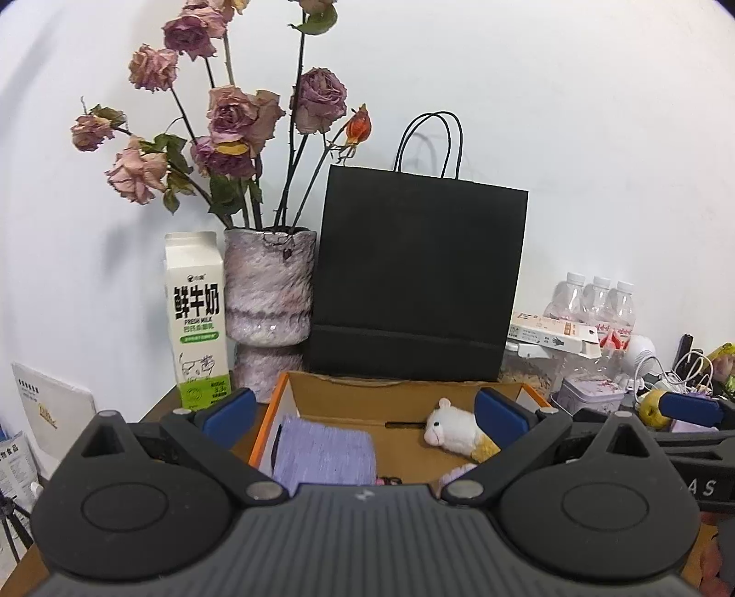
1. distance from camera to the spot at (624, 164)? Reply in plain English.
It's roughly 17.9 inches from the lens.
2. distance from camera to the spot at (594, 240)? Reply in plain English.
It's roughly 19.6 inches from the lens.
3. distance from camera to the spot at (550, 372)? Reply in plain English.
It's roughly 17.8 inches from the lens.
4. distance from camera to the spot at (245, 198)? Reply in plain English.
It's roughly 16.5 inches from the lens.
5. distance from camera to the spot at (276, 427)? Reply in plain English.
It's roughly 12.8 inches from the lens.
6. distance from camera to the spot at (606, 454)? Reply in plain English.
It's roughly 2.4 inches from the lens.
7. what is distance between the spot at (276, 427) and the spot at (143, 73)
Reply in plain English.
Close to 17.2 inches.
